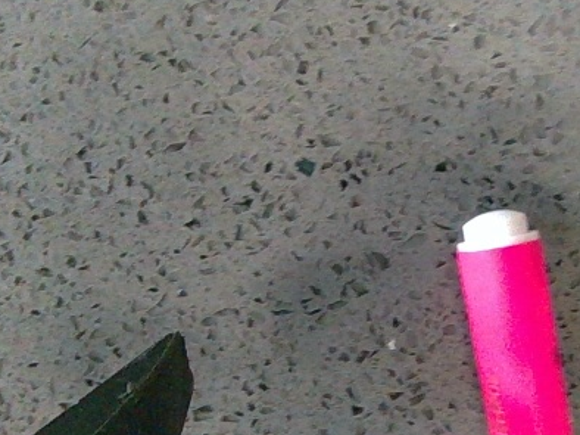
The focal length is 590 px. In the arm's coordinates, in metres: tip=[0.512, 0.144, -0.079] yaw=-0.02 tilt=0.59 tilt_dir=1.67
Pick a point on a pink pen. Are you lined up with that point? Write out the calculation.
Pink pen: at (502, 273)
Going straight down, the gripper lands at: (420, 341)
Error right in the image: about 0.014 m
Error up in the image: about 0.014 m
Image right, in the arm's axes = (cos(yaw), sin(yaw)) = (cos(-0.02), sin(-0.02)) = (1.000, -0.020)
Image up, in the arm's axes = (-sin(yaw), cos(yaw)) = (0.020, 1.000)
Move = error right * image right + error up * image up = 0.014 * (1.000, -0.020) + 0.014 * (0.020, 1.000) = (0.014, 0.014) m
Goal = tip + move = (0.512, 0.144) + (0.014, 0.014) = (0.526, 0.158) m
Distance to move = sqrt(0.014^2 + 0.014^2) = 0.01980 m
Lined up (within 0.02 m)? 0.01980 < 0.02, so yes
